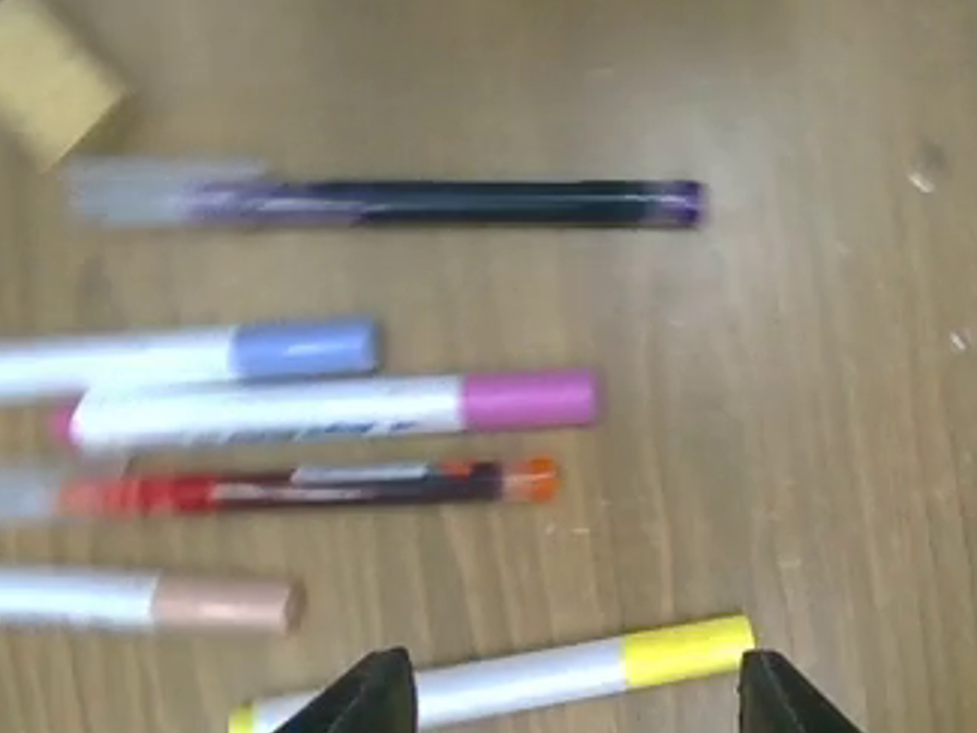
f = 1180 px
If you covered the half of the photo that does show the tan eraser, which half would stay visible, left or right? right
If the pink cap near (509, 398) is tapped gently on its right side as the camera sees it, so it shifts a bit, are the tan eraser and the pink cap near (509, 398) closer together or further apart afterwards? closer together
